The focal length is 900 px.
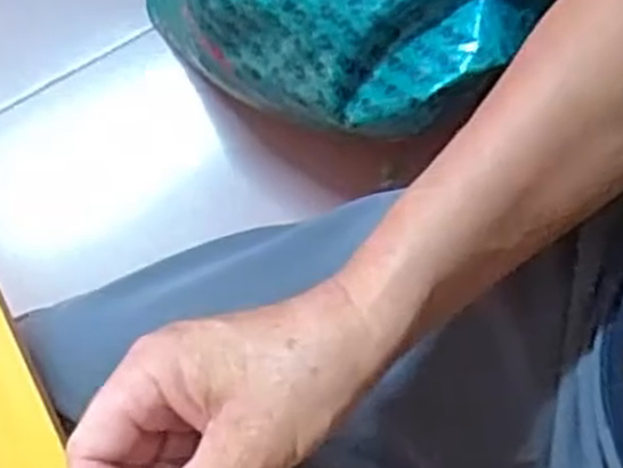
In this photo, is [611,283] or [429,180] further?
[611,283]

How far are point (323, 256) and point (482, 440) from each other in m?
0.13

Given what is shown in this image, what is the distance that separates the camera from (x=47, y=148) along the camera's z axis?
3.303ft

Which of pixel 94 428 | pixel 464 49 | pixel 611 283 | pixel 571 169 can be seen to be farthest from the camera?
pixel 464 49

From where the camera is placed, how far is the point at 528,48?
386 mm

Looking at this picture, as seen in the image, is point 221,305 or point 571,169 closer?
point 571,169

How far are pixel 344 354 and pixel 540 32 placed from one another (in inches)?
6.50

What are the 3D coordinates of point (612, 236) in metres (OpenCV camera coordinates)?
(0.148, 0.001, 0.450)

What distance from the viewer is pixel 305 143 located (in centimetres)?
96.9

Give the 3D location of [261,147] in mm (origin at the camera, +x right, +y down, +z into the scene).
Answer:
(-54, -94, 973)

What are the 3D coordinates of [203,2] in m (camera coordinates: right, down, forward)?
(-0.091, -0.194, 0.748)

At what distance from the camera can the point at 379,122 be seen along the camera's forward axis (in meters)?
0.73

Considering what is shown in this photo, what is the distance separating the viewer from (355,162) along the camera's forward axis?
3.246 feet

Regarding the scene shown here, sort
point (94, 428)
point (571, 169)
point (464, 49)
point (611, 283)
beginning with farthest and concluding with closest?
1. point (464, 49)
2. point (611, 283)
3. point (571, 169)
4. point (94, 428)

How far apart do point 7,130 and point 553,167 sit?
755 mm

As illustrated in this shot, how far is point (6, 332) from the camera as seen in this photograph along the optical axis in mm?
398

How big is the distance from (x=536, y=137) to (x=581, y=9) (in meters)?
0.06

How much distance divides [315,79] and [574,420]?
36.5 centimetres

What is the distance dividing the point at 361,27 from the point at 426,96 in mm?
74

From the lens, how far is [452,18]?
0.70m

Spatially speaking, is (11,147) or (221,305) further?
(11,147)

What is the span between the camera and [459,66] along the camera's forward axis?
2.289 feet

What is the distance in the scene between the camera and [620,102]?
37.1 centimetres
